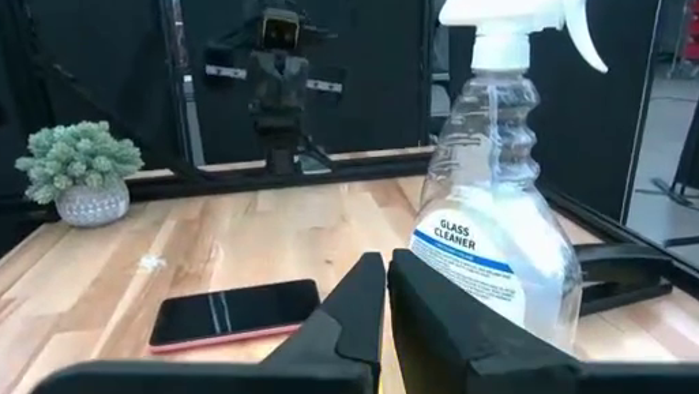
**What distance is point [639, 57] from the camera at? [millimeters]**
1610

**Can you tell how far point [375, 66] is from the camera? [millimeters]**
1461

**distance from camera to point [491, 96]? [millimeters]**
252

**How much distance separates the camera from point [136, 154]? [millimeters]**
632

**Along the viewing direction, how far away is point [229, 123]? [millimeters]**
1391

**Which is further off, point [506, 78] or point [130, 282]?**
point [130, 282]

